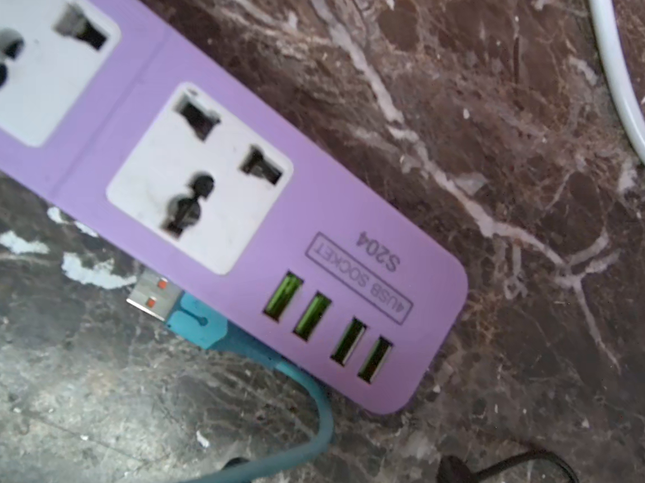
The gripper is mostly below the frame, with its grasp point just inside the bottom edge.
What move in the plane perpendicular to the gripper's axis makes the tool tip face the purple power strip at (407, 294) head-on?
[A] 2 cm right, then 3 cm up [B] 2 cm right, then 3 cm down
[A] 2 cm right, then 3 cm up

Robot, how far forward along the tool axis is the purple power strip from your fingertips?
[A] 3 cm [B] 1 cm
[A] 3 cm

